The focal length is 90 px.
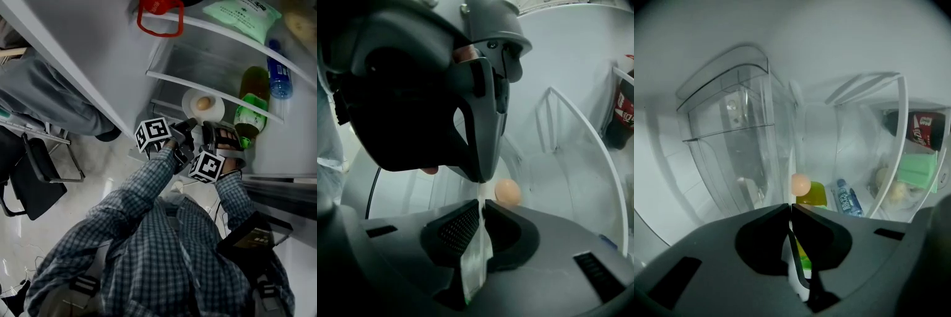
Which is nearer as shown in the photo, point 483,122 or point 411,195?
point 483,122

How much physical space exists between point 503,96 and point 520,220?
0.349 feet

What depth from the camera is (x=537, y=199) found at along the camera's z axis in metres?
0.297

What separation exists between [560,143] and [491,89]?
1.241 ft

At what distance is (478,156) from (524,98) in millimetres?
181

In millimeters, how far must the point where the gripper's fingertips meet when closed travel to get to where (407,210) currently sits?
158

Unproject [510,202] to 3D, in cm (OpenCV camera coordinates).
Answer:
(5.7, 7.4, 14.4)

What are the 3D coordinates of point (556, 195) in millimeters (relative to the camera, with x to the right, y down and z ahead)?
(285, 136, 256)

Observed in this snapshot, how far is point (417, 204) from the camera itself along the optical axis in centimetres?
17.7

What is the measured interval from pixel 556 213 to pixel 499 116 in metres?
0.379

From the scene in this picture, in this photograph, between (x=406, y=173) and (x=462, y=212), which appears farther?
(x=406, y=173)

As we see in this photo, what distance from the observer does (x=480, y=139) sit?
84mm

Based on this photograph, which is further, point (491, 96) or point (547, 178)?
point (547, 178)

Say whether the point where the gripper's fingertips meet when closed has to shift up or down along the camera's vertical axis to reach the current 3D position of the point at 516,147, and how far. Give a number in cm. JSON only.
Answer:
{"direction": "up", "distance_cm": 9.2}

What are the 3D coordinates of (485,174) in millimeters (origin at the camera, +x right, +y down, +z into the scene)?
(11, 18, 104)

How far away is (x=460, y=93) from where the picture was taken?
2.46 inches

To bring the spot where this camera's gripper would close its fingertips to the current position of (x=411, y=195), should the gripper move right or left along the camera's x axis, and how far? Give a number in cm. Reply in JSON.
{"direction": "left", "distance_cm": 13.6}

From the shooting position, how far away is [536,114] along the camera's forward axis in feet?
0.643

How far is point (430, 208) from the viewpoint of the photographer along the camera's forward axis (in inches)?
7.61

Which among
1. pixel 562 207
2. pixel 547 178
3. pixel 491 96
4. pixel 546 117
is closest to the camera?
pixel 491 96

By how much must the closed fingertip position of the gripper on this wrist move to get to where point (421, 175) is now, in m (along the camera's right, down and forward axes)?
(-0.128, -0.011, 0.097)

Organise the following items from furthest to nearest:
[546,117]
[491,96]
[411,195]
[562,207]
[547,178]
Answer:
[547,178] > [562,207] > [546,117] > [411,195] > [491,96]

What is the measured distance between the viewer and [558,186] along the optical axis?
26.4 centimetres

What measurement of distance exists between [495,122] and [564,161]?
383 millimetres

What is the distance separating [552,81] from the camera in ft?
0.397

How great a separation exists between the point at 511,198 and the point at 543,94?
0.224 meters

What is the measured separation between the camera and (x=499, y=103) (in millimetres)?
81
